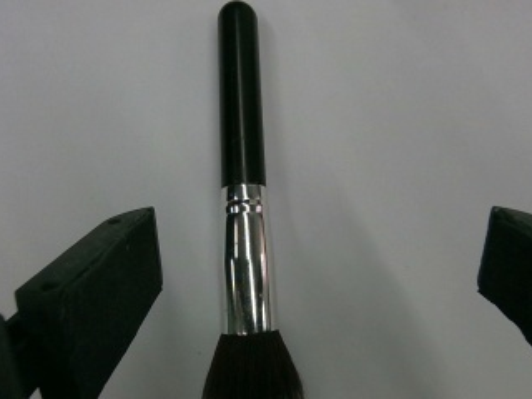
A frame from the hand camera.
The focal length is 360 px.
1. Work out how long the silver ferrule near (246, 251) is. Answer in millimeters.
About 51 mm.
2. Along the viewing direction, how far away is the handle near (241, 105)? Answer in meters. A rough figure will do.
0.14 m, roughly.
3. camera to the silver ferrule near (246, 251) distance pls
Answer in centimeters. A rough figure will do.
The silver ferrule near (246, 251) sits about 13 cm away.
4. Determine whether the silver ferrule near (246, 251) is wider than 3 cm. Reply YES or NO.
NO
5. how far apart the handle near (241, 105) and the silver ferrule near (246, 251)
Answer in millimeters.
About 55 mm, straight-line.
